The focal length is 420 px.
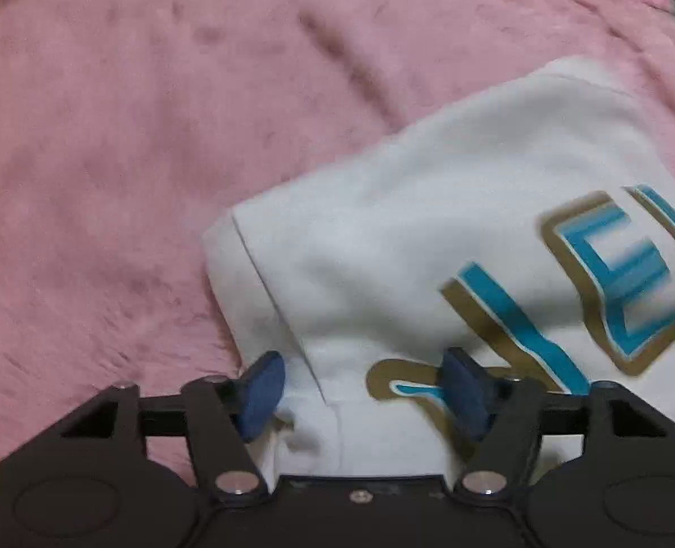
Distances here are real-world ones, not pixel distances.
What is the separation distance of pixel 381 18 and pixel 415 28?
29 millimetres

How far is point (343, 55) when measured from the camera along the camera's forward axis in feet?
0.833

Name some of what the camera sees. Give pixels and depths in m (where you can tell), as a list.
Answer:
- pink fluffy blanket (127, 146): 0.209 m
- small white garment (455, 208)

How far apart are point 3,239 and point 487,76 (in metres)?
0.298

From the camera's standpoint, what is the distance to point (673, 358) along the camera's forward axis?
0.136 meters

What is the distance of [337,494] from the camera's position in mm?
61

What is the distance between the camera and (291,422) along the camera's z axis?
13.3 cm

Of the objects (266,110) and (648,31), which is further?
(648,31)

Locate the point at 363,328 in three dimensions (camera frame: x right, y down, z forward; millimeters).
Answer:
(9, 18, 144)

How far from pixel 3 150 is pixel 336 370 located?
262 millimetres

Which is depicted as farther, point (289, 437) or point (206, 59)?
point (206, 59)

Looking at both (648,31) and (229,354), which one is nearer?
(229,354)

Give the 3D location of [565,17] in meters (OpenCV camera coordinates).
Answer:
(0.218, -0.249, 0.316)

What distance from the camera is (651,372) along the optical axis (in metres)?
0.135

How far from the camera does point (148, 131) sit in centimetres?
21.6

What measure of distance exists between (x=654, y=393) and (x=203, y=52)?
334 millimetres

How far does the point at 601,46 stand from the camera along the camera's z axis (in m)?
0.277

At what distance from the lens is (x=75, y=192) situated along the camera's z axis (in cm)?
19.2
